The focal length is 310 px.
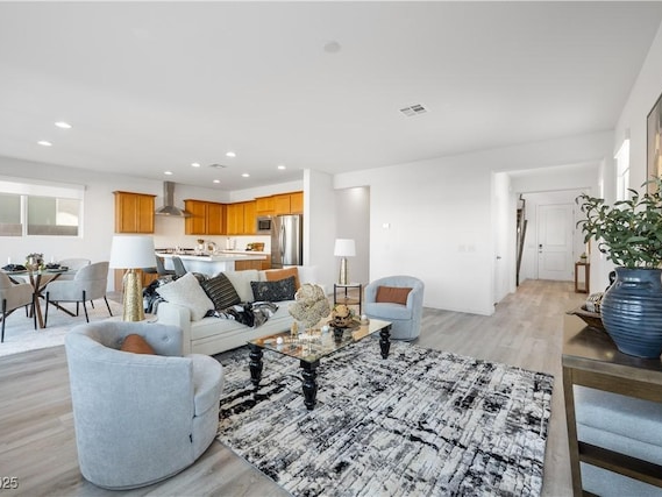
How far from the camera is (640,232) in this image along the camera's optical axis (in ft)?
4.27

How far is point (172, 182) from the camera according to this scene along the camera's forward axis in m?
7.72

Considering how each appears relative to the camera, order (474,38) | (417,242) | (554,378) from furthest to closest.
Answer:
1. (417,242)
2. (554,378)
3. (474,38)

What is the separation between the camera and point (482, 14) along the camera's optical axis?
6.72 ft

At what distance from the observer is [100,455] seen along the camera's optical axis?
1.51 metres

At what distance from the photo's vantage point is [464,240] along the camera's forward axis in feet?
17.7

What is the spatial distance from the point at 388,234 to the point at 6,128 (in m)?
6.04

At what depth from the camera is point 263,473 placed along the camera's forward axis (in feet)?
5.42

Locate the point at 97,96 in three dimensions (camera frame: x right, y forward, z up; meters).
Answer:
(-2.38, 3.13, 1.55)

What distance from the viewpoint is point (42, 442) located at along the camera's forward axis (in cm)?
187

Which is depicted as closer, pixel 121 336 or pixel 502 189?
pixel 121 336

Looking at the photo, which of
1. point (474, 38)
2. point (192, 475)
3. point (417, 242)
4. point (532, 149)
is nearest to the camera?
point (192, 475)

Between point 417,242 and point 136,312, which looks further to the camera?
point 417,242

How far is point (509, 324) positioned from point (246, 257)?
435 cm

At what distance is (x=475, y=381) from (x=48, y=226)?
7.84m

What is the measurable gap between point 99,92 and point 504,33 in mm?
3618

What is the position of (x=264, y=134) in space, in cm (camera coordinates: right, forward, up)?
(-92, 432, 158)

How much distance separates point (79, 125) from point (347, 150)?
3.69 m

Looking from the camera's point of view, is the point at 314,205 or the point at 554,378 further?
the point at 314,205

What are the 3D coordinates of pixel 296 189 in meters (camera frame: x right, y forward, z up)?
(-0.87, 7.70, 1.46)

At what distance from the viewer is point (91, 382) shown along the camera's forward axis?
149cm

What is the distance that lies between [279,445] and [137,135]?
14.5ft

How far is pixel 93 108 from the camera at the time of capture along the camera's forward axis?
344cm
